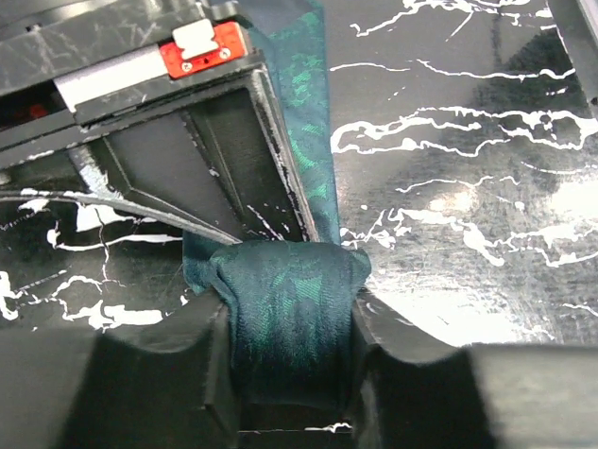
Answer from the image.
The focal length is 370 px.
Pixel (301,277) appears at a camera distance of 10.0 cm.
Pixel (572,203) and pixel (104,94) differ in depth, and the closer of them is pixel (104,94).
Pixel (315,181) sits 15.7 cm from the camera.
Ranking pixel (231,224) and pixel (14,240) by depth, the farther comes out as pixel (14,240).
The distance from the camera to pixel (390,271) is 16.1 cm.
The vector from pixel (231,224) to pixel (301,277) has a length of 4.0 cm.
